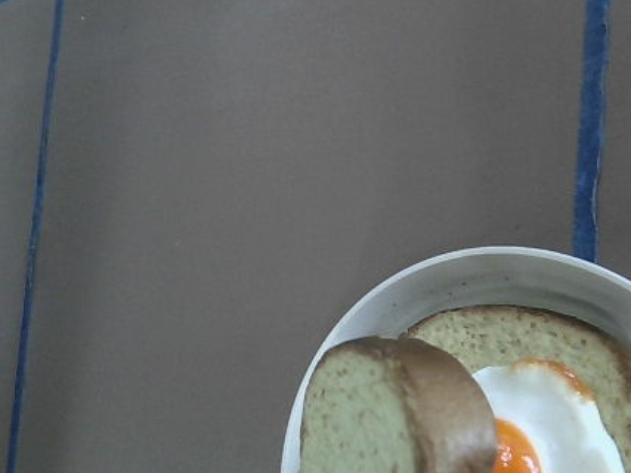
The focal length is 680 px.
| nearer of the surface at column 572, row 181 and the surface at column 194, row 256 | the surface at column 572, row 181 |
| the surface at column 389, row 163/the surface at column 197, row 454 closer to camera | the surface at column 389, row 163 |
| the surface at column 384, row 148 observed depth | 331 mm |
| real distance the surface at column 197, row 454 to the surface at column 24, row 456 | 180 mm |
| further back: the surface at column 24, row 456 or the surface at column 364, row 62 | the surface at column 24, row 456 |
| 3D dist the surface at column 194, row 256 to the surface at column 364, row 62 | 150 mm |
| distance between the surface at column 389, row 163 and the surface at column 572, row 181 | 91 mm |
